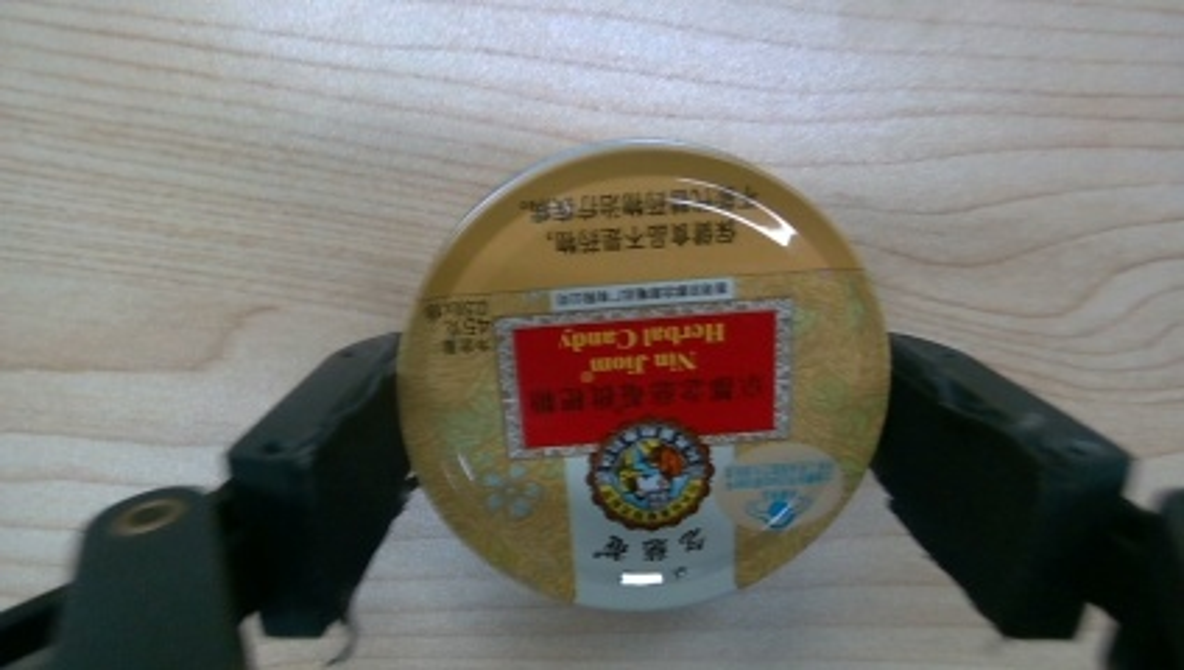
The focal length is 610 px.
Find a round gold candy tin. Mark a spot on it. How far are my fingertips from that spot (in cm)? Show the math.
Where the fingertips would meet: at (638, 369), depth ~ 11.2 cm
Round gold candy tin: at (643, 350), depth ~ 7.3 cm
Ahead = object depth - fingertip depth = 7.3 - 11.2 = -3.9 cm
Right of the fingertips ~ -0.2 cm
Down from the fingertips ~ -0.5 cm
Distance = sqrt(ahead**2 + right**2 + down**2) = sqrt((-3.9)**2 + (-0.2)**2 + (-0.5)**2) = 3.9 cm
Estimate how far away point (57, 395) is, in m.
0.106
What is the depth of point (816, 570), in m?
0.120
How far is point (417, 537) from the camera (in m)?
0.116
